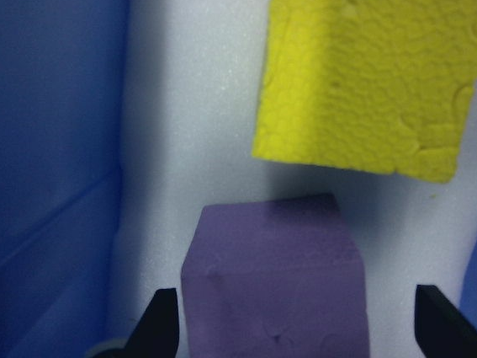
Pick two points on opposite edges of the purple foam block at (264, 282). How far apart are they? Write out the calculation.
True size ≈ 5.9 cm
Edge pixels: (182, 288), (364, 275)
Size in the image = √((364 − 182)² + (288 − 275)²) = 182 px
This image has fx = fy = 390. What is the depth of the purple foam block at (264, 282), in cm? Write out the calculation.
Distance from the camera = focal length × true size / size in the image = 390 × 5.9 / 182 = 12.6 cm
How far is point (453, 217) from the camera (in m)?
0.178
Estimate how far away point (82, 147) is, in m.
0.139
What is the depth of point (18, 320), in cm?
11.5
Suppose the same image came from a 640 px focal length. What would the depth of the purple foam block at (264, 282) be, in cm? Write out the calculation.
Distance from the camera = focal length × true size / size in the image = 640 × 5.9 / 182 = 20.7 cm
